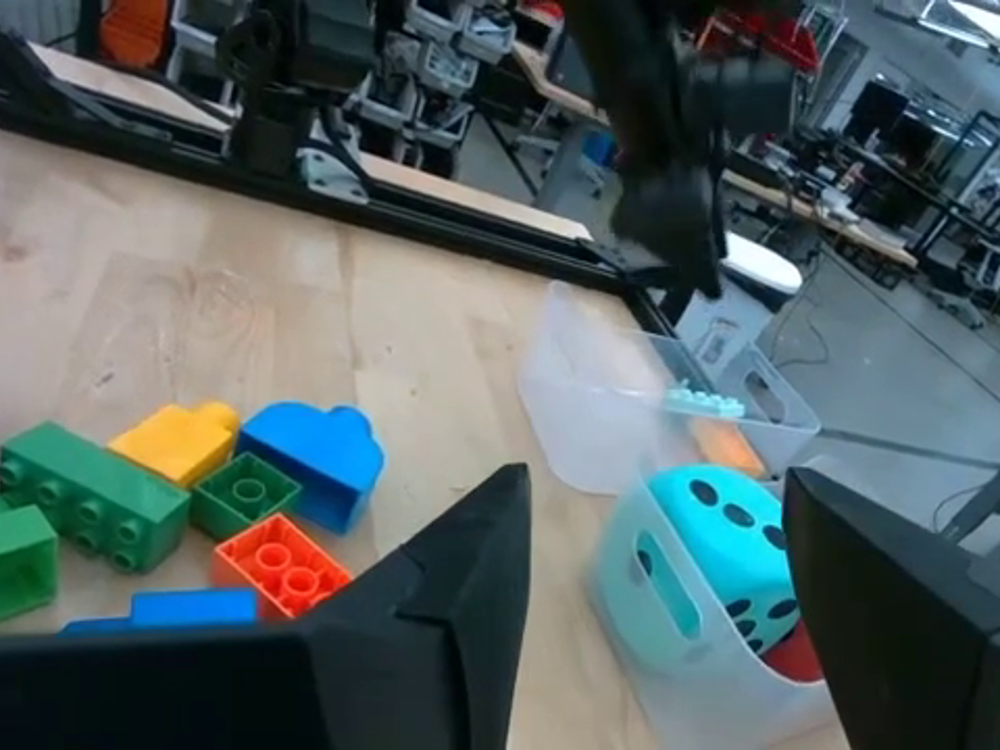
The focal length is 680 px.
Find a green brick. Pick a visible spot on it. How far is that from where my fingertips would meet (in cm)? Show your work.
Where the fingertips would meet: at (667, 494), depth ~ 10.9 cm
Green brick: at (113, 507), depth ~ 24.9 cm
Forward = object depth - fingertip depth = 24.9 - 10.9 = 14.0 cm
Right of the fingertips ~ -19.3 cm
Down from the fingertips ~ 2.9 cm
Total distance = sqrt(forward**2 + right**2 + down**2) = sqrt(14.0**2 + (-19.3)**2 + 2.9**2) = 24.0 cm
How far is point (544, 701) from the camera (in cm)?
30.1
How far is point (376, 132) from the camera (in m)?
2.06
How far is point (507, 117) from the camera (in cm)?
396.9
